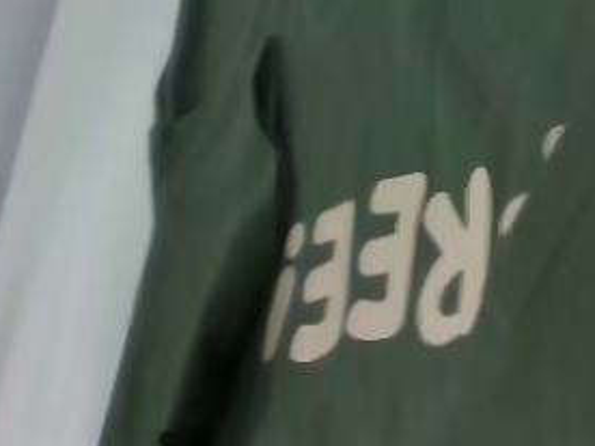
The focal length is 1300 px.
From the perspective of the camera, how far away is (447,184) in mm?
389

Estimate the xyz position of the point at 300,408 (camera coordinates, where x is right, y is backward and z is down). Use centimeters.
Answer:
(0.1, -44.0, 6.2)

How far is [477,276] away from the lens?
36.0 centimetres

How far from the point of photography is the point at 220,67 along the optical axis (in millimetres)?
598

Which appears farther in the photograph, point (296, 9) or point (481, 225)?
point (296, 9)

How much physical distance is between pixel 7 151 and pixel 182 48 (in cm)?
41.8

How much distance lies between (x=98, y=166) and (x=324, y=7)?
291 mm

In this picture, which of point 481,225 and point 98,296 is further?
point 98,296

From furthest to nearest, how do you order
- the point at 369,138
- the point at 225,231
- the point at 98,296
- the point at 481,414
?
the point at 98,296 → the point at 225,231 → the point at 369,138 → the point at 481,414

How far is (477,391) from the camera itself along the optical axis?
1.131 ft

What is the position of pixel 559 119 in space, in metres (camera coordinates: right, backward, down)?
(0.069, -0.342, -0.027)

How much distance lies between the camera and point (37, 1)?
103.4cm

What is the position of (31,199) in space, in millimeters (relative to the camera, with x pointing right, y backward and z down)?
(-177, -896, -16)

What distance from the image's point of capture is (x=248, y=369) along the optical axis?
48.5 centimetres

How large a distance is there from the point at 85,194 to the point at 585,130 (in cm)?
48.7

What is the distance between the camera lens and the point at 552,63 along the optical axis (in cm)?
35.2

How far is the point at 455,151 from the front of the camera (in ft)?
1.277

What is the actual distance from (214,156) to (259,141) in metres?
0.046

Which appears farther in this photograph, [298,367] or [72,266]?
[72,266]

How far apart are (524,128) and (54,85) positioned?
2.040 feet

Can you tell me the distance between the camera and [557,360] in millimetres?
315

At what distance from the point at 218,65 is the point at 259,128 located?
89 mm

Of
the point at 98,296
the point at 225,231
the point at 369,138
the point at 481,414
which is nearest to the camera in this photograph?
the point at 481,414
